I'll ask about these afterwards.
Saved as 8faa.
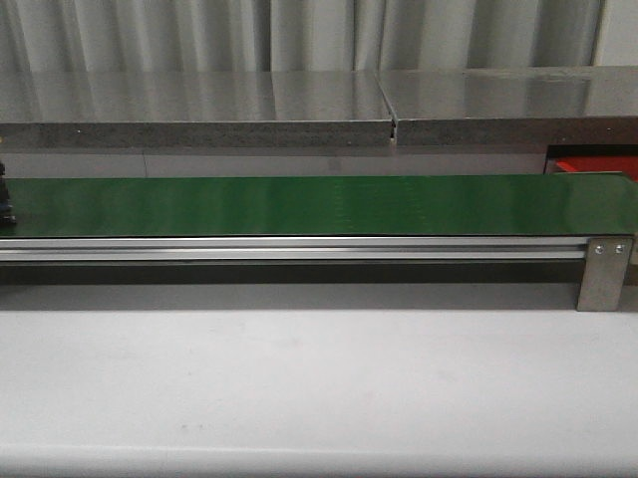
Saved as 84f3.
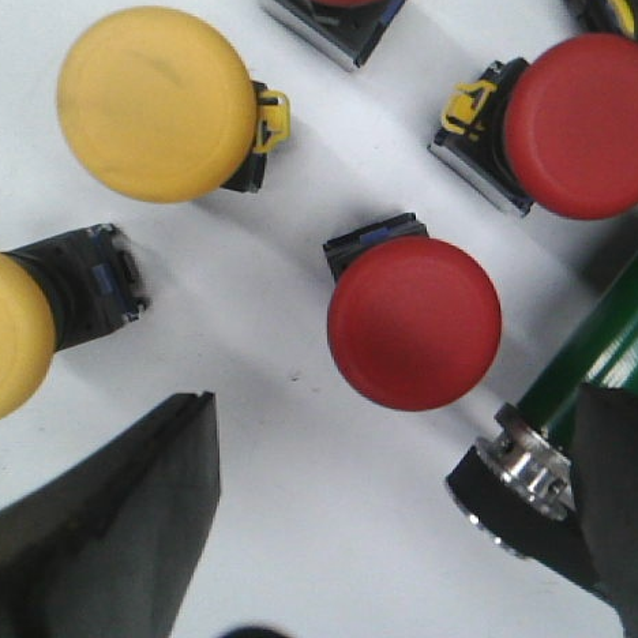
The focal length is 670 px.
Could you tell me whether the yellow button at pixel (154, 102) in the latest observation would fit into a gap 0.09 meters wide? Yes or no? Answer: yes
